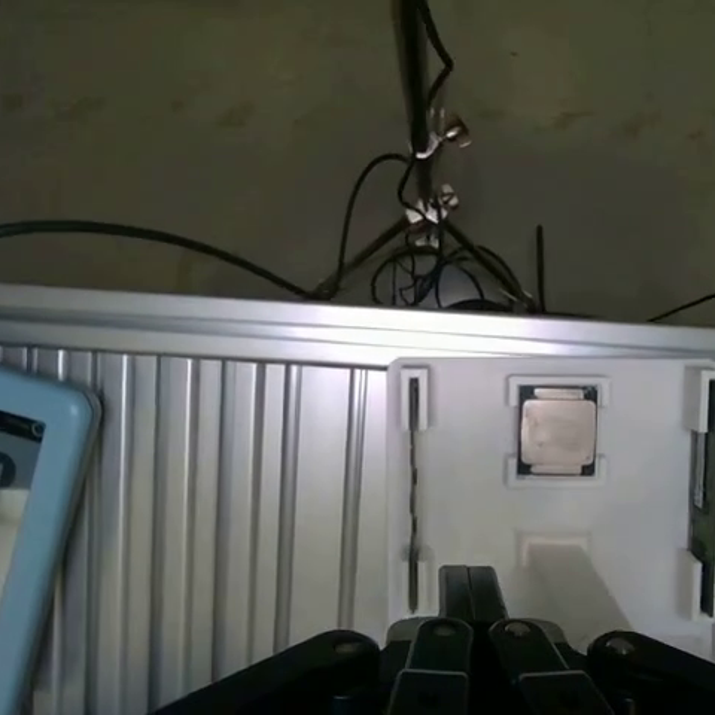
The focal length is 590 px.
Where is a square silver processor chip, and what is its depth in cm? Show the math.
Position in the image: (560, 416)
Edge pixels: (558, 388), (558, 474)
Size in pixels = 474 - 388 = 86 px
Physical size ~ 5.0 cm
Depth = focal length * physical size / size in pixels = 590 * 5.0 / 86 = 34.3 cm
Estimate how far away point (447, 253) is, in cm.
111.1
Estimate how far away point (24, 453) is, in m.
0.33
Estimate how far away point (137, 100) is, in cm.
120.3
